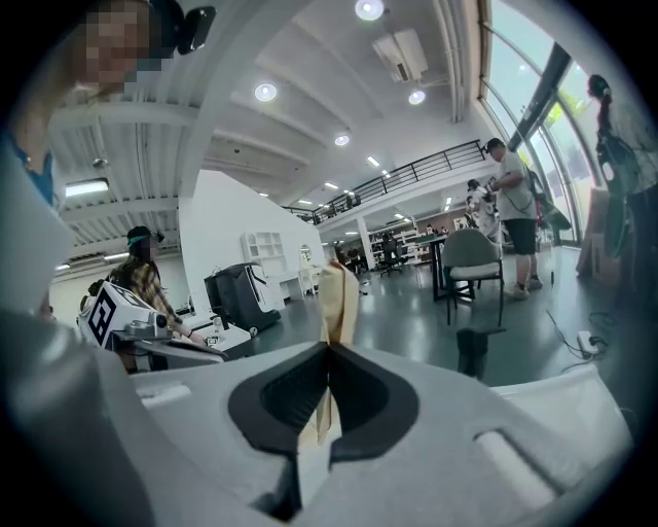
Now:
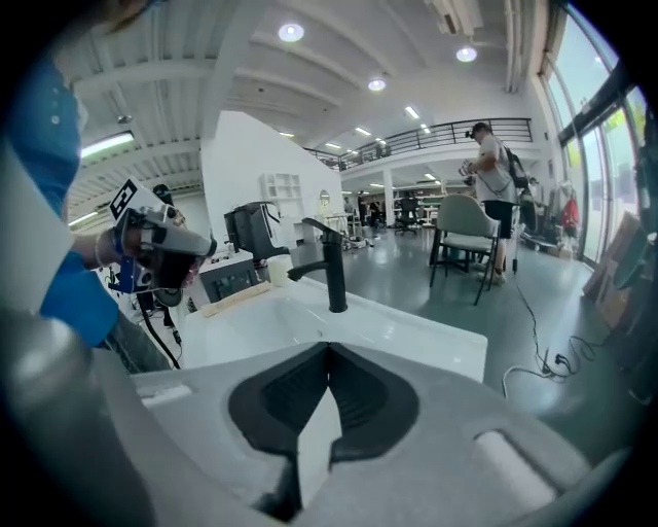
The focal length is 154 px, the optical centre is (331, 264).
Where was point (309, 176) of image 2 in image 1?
[289, 233]
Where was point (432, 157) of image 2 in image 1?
[399, 198]
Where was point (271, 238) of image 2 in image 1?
[259, 302]
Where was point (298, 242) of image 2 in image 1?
[285, 301]
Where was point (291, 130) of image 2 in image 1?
[266, 189]
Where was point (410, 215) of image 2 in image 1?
[392, 255]
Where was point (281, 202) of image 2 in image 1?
[263, 261]
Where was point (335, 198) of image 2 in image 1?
[316, 250]
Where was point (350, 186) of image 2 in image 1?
[326, 238]
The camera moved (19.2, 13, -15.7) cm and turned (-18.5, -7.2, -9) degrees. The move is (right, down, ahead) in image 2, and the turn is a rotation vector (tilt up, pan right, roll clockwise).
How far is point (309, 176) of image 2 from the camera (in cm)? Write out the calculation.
Same point in image 1: (289, 233)
Lens distortion: too large to triangulate
Estimated depth ≈ 417.4 cm
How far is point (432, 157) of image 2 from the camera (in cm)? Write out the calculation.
Same point in image 1: (399, 198)
Lens distortion: too large to triangulate
Estimated depth ≈ 407.3 cm
